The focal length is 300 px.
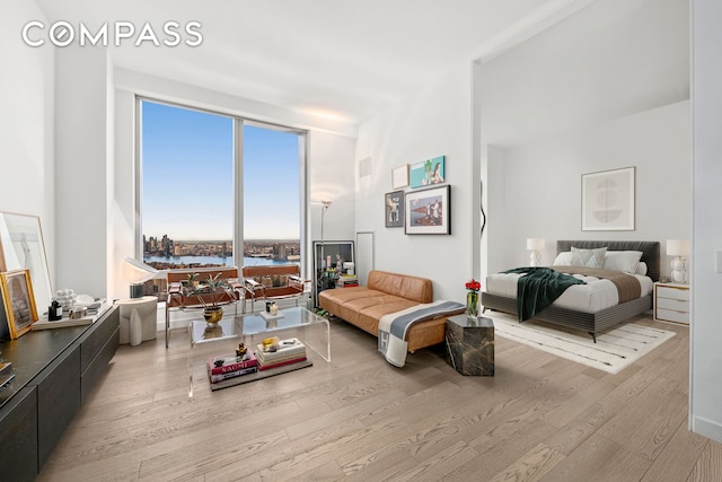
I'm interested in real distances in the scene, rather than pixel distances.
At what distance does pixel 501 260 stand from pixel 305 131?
198 inches

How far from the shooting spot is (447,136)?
364cm

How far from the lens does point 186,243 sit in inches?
162

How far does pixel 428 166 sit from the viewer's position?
153 inches

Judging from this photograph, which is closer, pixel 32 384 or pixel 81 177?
pixel 32 384

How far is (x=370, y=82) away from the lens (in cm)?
392

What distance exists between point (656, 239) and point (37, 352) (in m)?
7.22

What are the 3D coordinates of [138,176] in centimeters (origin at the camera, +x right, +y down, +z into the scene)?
(-287, -83, 387)

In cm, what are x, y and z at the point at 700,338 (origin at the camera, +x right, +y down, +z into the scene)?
(200, 57, 177)

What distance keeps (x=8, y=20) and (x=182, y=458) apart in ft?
10.8

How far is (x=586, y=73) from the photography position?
11.9 ft

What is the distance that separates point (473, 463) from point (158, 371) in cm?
260

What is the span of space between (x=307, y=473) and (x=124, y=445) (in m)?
1.10

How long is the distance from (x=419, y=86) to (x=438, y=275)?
2525mm

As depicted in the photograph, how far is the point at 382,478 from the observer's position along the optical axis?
1498 millimetres

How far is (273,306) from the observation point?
315 cm

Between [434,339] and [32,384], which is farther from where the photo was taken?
[434,339]

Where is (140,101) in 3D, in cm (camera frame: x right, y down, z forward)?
(-283, -179, 384)

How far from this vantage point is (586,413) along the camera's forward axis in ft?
6.66

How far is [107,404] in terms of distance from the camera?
213 cm

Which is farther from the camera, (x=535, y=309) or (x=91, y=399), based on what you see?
(x=535, y=309)

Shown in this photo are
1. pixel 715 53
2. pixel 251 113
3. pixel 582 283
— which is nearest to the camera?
pixel 715 53

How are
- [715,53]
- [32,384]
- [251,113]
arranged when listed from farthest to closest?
[251,113], [715,53], [32,384]
